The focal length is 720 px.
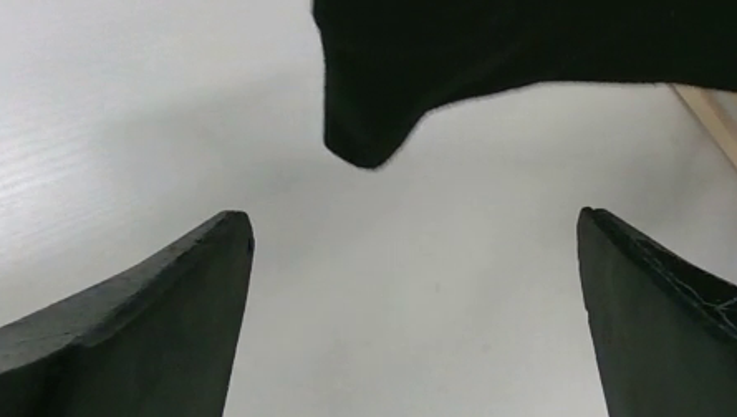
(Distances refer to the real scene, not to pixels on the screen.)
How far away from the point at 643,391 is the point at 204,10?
30.8 cm

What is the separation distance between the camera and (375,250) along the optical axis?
37.3cm

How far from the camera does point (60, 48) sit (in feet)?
1.087

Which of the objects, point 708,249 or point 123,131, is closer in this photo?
point 123,131

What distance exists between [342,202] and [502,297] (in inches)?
4.15

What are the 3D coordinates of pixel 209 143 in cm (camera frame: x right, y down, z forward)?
(-7.6, -3.2, 35.0)

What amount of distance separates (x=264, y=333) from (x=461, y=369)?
106 mm

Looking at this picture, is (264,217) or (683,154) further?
(683,154)

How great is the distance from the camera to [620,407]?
11.9cm

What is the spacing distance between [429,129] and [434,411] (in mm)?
148

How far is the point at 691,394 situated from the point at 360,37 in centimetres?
10.7

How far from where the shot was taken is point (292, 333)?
351 mm

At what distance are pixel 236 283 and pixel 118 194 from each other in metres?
0.213

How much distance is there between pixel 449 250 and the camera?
390 millimetres

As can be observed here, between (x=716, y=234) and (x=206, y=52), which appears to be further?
(x=716, y=234)

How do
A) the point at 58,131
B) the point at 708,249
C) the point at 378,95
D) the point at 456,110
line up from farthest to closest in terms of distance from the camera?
the point at 708,249 → the point at 456,110 → the point at 58,131 → the point at 378,95

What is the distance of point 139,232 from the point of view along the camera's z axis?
1.091 feet

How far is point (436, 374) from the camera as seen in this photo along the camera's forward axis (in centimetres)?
37.5

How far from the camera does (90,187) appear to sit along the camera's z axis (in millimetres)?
328

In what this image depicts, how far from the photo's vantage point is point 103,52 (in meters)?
0.338

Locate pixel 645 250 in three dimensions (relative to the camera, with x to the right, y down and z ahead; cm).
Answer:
(4.4, 0.7, 11.2)

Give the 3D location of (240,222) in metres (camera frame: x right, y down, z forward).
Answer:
(-0.024, 0.002, 0.142)

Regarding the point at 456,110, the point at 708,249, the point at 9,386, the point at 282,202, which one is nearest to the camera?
the point at 9,386
